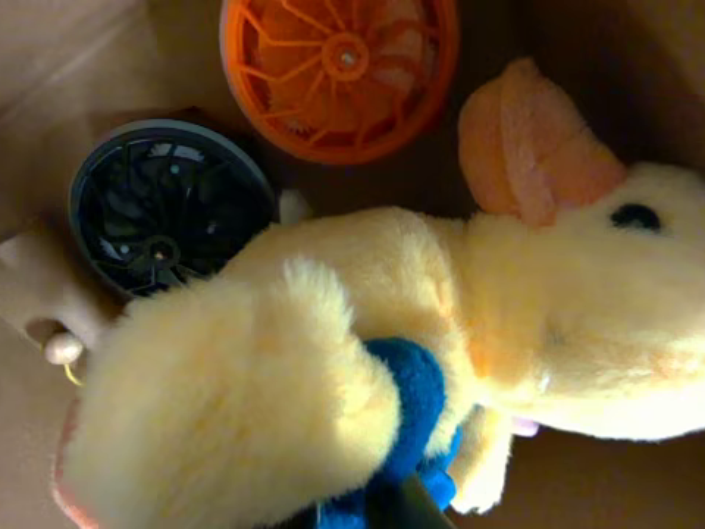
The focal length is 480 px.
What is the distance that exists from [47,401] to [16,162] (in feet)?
0.278

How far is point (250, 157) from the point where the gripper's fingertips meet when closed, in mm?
79

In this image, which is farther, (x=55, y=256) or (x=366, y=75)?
(x=55, y=256)

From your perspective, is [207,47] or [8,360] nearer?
[207,47]

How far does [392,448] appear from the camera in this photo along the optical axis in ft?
0.233

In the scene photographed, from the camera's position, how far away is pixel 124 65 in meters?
0.124

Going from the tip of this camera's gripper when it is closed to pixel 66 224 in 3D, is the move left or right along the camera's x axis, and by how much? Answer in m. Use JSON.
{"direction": "left", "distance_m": 0.085}

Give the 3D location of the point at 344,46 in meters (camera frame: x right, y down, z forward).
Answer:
(-0.002, -0.053, 0.115)

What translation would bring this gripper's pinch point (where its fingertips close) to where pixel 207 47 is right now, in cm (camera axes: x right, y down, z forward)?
(-3.6, -9.0, 2.8)

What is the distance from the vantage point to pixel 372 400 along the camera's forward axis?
67 mm

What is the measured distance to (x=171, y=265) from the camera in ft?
0.457

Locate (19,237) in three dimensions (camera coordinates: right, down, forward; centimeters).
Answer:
(-10.1, -0.8, 14.3)

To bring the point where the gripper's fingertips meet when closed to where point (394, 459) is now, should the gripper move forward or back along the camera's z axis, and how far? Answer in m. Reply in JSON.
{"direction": "back", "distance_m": 0.026}

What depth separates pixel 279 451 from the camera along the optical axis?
60 mm

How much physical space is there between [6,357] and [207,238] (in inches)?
3.42

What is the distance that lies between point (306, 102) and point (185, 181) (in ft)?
0.138

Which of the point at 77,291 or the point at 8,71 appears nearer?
the point at 8,71

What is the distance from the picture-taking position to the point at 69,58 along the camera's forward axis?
4.81 inches

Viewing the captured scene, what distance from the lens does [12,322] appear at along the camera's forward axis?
159mm

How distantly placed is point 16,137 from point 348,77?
0.094 m

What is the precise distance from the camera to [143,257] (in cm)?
13.9

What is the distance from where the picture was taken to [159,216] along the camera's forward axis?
137mm

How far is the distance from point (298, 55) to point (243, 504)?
99 mm

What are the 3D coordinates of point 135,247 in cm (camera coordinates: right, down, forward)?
(-6.4, -0.5, 13.9)
